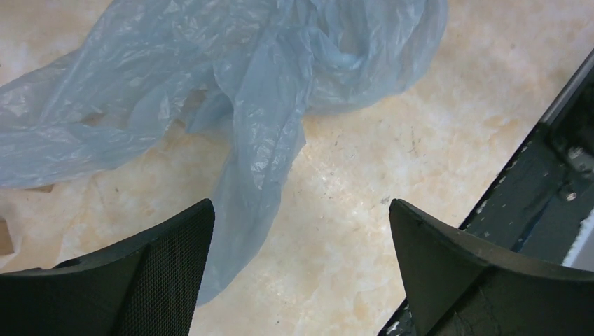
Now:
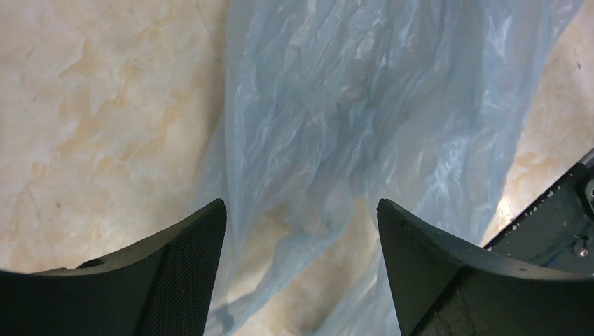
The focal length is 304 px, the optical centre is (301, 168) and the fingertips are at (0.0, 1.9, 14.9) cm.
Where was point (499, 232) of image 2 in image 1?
[489, 186]
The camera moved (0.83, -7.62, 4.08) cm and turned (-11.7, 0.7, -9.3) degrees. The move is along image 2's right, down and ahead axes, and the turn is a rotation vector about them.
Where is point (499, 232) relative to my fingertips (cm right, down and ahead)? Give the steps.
In image 1: (489, 186)
Lens distortion: small
With the camera's turn undone = (489, 186) rotated by (11.7, -0.7, 9.3) degrees = (483, 154)
Disparity in y = 154 - 232 = -78 px
Pixels from centre = 154 - 168 = -14 px
Depth = (focal length * move down - pixels from centre * move ahead) / disparity = (304 * (-7.62) - (-14) * 4.08) / (-78) = (-2316.48 - (-57.12)) / (-78) = -2259.36 / (-78) = 29.0 cm
Right of the camera ≈ 19.1 cm
Down from the camera ≈ 6.3 cm
Offset = (right, down, depth) - fingertips = (19.1, 6.3, 29.0) - (0.0, 1.9, 14.9) = (19.1, 4.4, 14.1) cm
Between the fingers? no
